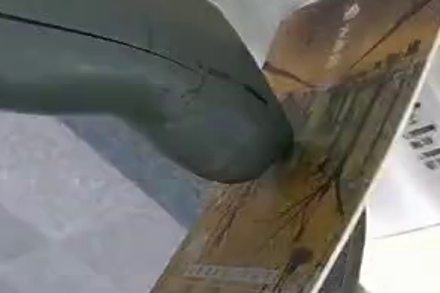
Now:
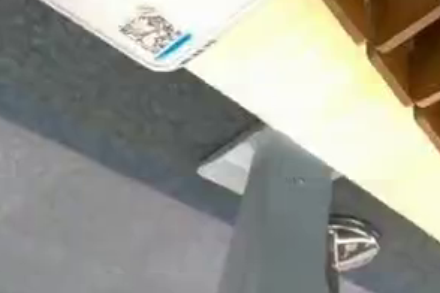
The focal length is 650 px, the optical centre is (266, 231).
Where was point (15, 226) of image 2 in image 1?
[70, 249]
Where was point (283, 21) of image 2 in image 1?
out of view
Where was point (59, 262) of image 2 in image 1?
out of view
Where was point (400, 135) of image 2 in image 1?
out of view
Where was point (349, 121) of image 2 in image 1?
out of view
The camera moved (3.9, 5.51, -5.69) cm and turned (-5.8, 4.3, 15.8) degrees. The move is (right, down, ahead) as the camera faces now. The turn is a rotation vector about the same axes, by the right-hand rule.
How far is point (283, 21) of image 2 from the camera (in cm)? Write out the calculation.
Same point in image 1: out of view, so can't triangulate
Depth: about 29.7 cm
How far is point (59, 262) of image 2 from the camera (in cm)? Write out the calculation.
Same point in image 1: out of view, so can't triangulate
Depth: about 212.1 cm
